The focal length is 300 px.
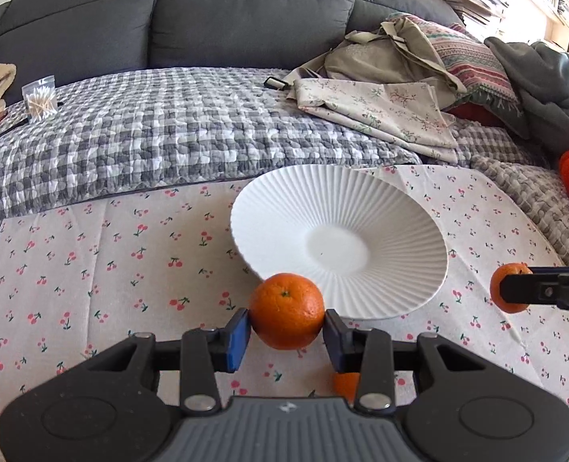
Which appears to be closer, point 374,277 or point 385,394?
point 385,394

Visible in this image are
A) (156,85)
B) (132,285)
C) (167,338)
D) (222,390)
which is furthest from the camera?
(156,85)

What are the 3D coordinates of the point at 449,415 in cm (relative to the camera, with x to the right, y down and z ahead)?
(3.6, 3.9, 4.8)

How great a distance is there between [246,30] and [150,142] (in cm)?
54.2

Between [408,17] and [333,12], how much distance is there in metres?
0.231

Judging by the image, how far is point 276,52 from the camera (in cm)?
71.6

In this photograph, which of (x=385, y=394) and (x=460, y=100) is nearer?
(x=385, y=394)

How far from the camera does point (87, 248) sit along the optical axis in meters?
0.271

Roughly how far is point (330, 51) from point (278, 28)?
160 mm

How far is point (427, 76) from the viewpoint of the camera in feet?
1.914

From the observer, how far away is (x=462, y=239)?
1.137 feet

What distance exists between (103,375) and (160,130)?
36.6 centimetres

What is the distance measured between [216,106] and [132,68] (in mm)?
485

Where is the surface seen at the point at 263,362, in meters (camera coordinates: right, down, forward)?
(-0.016, 0.099, 0.209)

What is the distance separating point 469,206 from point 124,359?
0.472m

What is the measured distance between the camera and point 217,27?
65.7 cm

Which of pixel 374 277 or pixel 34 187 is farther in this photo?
pixel 34 187

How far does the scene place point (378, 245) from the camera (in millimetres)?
307

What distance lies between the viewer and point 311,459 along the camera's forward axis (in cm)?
4.2

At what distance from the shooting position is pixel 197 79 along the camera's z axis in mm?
594

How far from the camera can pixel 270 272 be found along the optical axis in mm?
233

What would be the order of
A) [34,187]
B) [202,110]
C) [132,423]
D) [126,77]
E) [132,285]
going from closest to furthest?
[132,423]
[132,285]
[34,187]
[202,110]
[126,77]

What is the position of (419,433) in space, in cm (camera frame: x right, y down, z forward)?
(2.7, 4.0, 4.5)
